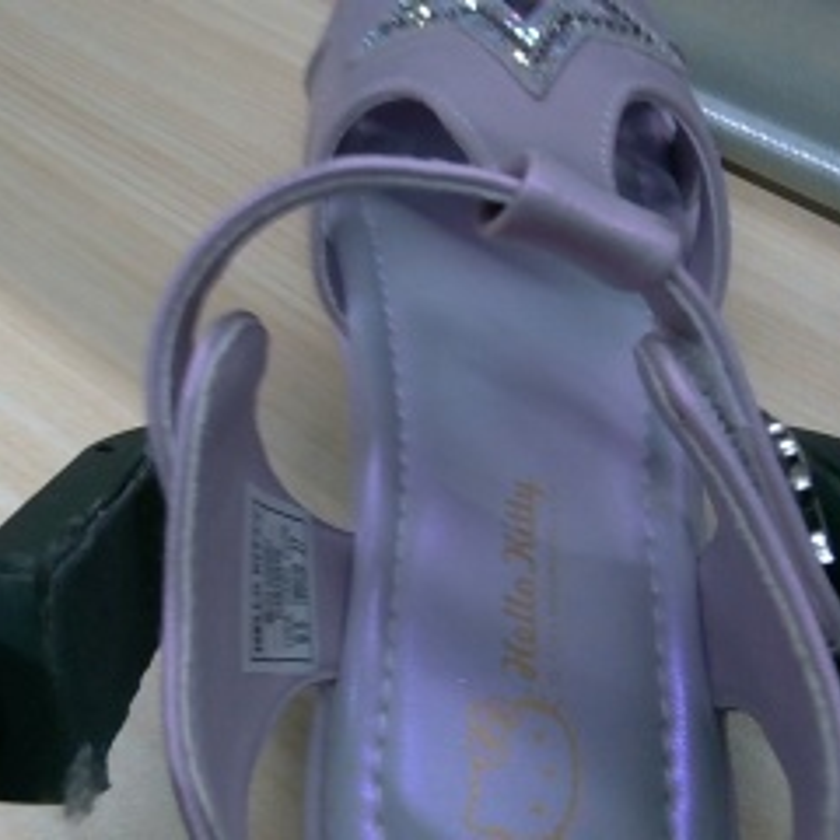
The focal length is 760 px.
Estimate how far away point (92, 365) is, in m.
0.140
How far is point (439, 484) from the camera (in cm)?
11.4
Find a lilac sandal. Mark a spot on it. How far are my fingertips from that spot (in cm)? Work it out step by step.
Where the fingertips would meet: pixel (461, 463), depth ≈ 11.2 cm
Lilac sandal: pixel (568, 596), depth ≈ 10.4 cm
Ahead = object depth - fingertip depth = 10.4 - 11.2 = -0.8 cm
Right of the fingertips ≈ 1.4 cm
Down from the fingertips ≈ 1.8 cm
Straight-line distance = √(ahead² + right² + down²) = √((-0.8)² + 1.4² + 1.8²) = 2.4 cm
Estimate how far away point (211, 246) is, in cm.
7.1
